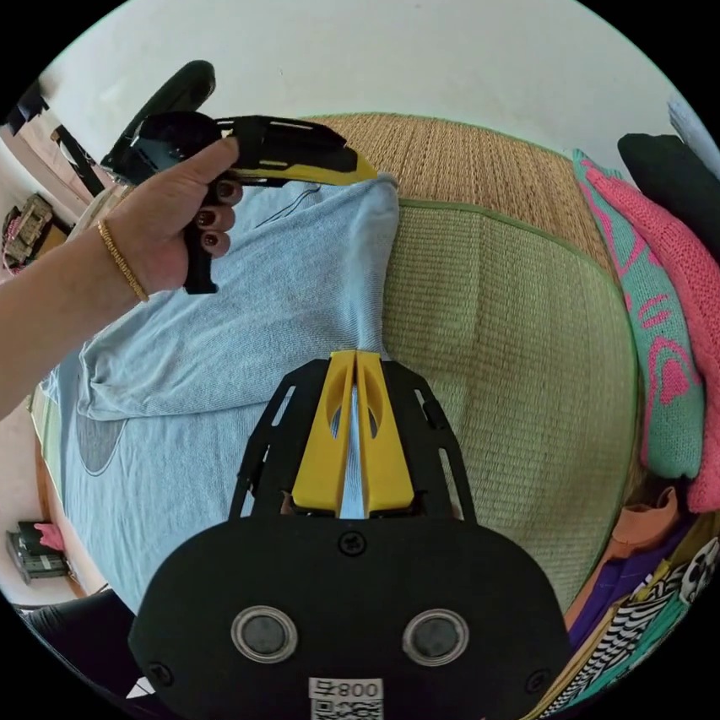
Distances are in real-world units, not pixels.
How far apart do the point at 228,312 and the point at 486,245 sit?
29.3 cm

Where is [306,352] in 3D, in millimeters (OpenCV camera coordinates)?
(-47, -7, 208)

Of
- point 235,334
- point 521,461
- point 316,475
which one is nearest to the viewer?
point 316,475

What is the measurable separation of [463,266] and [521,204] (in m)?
0.168

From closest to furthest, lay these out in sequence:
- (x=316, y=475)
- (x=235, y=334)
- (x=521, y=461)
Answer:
(x=316, y=475), (x=521, y=461), (x=235, y=334)

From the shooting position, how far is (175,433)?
0.683 feet

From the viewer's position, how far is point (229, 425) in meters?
0.203

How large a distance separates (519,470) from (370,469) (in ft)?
0.575

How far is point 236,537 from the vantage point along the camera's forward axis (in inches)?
1.66

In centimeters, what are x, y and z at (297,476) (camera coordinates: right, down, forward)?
(-1.8, 3.4, 6.3)

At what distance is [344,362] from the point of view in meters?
0.109

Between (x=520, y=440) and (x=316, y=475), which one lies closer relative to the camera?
(x=316, y=475)

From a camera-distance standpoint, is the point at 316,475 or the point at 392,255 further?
the point at 392,255

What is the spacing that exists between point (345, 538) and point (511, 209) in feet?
1.210

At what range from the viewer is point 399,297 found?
21.8cm

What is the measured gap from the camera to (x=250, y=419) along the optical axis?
202mm

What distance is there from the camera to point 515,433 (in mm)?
173

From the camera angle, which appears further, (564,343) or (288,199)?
(288,199)

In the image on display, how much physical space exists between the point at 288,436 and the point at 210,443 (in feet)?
0.613

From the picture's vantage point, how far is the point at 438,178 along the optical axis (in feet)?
0.866

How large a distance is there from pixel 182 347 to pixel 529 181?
0.546 metres

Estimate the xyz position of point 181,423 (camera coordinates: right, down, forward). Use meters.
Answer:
(-0.196, 0.069, 0.210)

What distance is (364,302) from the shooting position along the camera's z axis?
209 mm
